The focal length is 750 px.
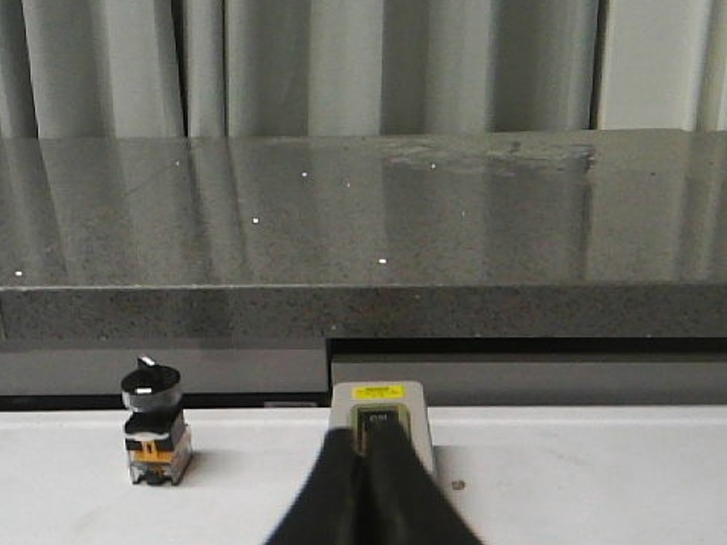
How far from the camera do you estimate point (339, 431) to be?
11.0cm

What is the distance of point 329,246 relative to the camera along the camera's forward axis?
1.945 ft

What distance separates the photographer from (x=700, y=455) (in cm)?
47.6

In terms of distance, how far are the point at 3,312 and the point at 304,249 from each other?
0.710 ft

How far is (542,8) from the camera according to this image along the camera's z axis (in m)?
1.089

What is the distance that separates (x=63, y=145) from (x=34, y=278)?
60.3 cm

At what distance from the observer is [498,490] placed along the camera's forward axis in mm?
445

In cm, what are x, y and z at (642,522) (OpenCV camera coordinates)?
(15.3, 13.7, 41.6)

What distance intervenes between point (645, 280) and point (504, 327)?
0.317 feet

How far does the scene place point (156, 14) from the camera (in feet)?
3.486

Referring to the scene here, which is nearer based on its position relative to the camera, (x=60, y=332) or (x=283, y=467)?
(x=283, y=467)

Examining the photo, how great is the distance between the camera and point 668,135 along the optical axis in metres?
1.046

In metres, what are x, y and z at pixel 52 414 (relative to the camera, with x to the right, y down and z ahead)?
(-0.224, 0.102, 0.542)

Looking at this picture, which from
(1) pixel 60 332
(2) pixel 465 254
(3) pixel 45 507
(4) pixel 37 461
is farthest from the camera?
(2) pixel 465 254

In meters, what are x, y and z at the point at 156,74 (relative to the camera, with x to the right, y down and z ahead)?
(-0.299, -0.287, 1.091)

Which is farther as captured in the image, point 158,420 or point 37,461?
point 37,461

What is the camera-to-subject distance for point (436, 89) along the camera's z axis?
1.150m

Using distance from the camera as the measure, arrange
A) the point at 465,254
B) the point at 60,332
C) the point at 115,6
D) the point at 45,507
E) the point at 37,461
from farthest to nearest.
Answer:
the point at 115,6, the point at 465,254, the point at 60,332, the point at 37,461, the point at 45,507

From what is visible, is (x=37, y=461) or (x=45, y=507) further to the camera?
(x=37, y=461)

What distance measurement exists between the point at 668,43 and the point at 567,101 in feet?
0.501

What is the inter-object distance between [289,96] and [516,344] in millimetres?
733

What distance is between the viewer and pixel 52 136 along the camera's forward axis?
3.732 feet

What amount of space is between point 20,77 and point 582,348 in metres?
0.956
